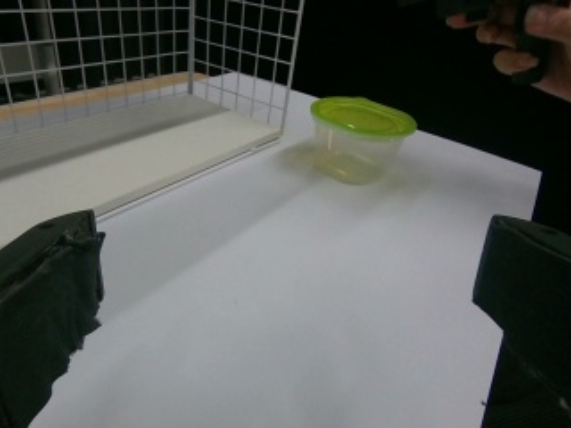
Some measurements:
What's the depth of the tub at 361,138 in this frame? (Unit: m) Digits only.
0.360

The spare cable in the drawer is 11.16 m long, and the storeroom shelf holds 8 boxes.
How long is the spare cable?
The spare cable is 11.16 m long.

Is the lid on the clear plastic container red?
No, the lid is green.

Need depth of the spot at 364,157 from the camera. (Unit: m) Digits only.
0.383

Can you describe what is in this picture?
A clear plastic container with a green lid sits on a white table near a white wire rack, with dark gripper jaws at the sides and part of a person's hand at the top right.

